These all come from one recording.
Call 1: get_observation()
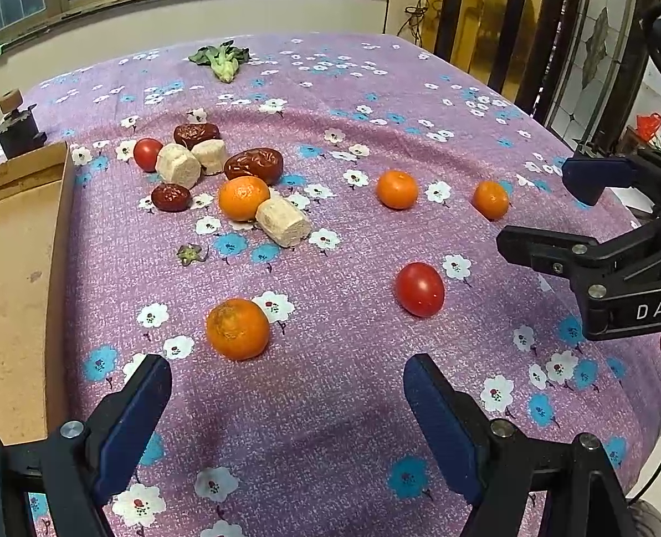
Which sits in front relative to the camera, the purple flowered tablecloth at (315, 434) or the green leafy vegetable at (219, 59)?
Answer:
The purple flowered tablecloth, by the look of it.
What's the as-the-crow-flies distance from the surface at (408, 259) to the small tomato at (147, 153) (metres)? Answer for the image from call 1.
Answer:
Estimated: 0.236m.
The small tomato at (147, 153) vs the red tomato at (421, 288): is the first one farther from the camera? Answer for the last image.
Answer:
yep
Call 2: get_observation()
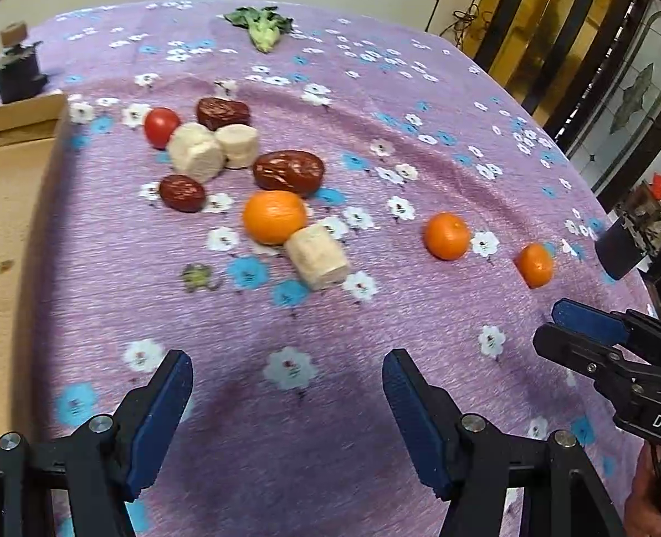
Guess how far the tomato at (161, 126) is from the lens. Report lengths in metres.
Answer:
Depth: 0.208m.
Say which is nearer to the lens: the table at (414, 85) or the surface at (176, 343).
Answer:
The surface at (176, 343).
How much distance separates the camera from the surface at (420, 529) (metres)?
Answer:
Looks like 0.130m.
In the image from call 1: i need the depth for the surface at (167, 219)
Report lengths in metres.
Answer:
0.236m, roughly.
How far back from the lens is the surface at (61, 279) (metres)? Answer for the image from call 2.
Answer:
Its depth is about 0.148m.
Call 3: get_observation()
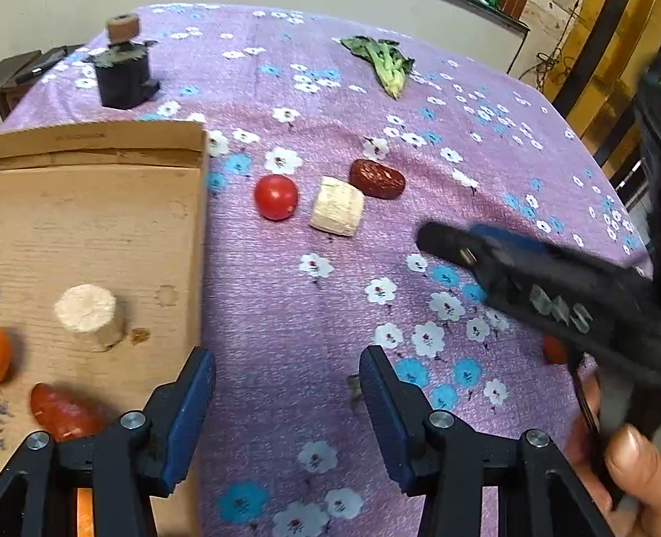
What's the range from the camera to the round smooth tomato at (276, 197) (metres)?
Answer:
Maybe 0.214m.
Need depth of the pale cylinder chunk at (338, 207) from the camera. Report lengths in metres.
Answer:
0.213m or so.
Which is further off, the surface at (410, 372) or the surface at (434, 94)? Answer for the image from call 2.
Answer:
I'd go with the surface at (434, 94).
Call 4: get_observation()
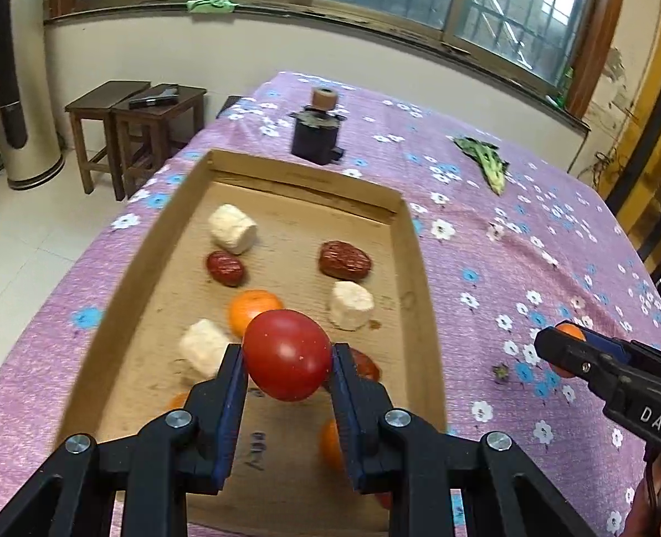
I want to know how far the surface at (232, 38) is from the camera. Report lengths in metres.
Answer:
Approximately 1.139m.
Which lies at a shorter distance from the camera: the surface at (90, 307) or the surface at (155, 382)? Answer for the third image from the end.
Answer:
The surface at (155, 382), I think.
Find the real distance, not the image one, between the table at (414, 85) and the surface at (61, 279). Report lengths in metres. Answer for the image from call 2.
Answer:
0.456m or so.
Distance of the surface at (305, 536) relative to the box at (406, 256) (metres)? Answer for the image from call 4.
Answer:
Approximately 0.239m.
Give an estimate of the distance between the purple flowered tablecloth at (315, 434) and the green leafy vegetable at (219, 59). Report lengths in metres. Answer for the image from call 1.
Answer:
It's about 0.524m.
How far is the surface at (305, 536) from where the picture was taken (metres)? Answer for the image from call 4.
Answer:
It's 0.118m away.
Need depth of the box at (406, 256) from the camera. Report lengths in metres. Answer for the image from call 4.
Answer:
The depth is 0.305m.
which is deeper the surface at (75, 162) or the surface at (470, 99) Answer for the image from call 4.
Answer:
The surface at (75, 162).
